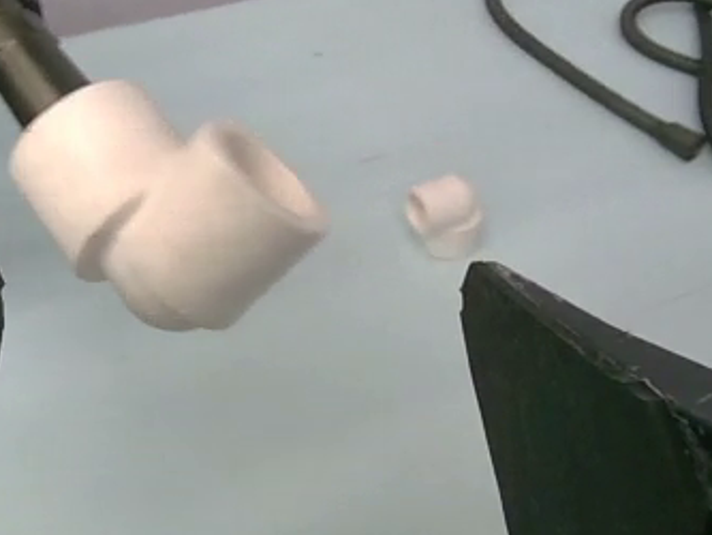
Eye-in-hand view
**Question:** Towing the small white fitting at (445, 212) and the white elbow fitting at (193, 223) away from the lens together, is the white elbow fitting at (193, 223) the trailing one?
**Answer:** Yes

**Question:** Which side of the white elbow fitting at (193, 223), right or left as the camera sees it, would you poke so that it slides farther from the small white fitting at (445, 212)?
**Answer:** Right

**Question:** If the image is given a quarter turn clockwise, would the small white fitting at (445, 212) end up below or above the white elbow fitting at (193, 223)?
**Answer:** Below

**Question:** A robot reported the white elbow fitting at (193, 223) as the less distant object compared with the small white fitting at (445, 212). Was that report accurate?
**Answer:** Yes

